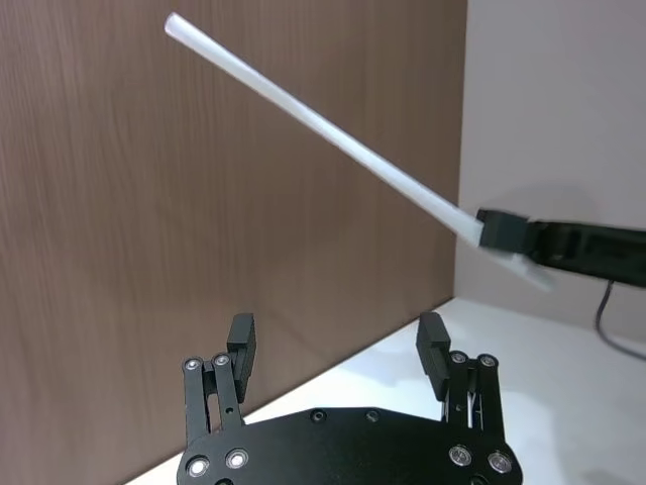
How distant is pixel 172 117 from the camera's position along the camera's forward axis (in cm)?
37.7

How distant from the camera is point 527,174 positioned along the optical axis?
72.5 cm

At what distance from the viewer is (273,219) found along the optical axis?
19.13 inches

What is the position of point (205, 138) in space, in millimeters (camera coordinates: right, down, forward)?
(-119, -108, 406)

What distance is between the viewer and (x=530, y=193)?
729mm

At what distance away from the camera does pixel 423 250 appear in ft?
2.499

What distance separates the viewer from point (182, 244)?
0.405 meters

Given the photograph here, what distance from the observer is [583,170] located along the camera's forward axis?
66.1 cm

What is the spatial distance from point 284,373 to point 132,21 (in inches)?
17.03

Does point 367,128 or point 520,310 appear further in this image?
point 520,310

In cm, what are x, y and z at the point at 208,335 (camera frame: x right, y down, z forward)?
(-12.7, 10.2, 44.4)

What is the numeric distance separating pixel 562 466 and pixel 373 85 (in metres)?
0.529

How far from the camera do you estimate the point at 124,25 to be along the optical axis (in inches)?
13.07

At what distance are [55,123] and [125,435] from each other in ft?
0.977

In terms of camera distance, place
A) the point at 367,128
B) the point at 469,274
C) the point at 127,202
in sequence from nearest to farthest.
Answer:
the point at 127,202, the point at 367,128, the point at 469,274

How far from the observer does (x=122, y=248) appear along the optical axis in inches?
14.28

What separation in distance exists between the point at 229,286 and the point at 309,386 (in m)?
0.205

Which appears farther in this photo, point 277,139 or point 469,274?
point 469,274

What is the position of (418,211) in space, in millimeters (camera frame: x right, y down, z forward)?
(176, -60, 728)

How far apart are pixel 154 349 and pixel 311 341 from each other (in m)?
0.231

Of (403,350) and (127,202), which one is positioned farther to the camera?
(403,350)

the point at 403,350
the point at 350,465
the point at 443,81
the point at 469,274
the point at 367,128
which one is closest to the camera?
the point at 350,465

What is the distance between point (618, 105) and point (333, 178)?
1.525ft
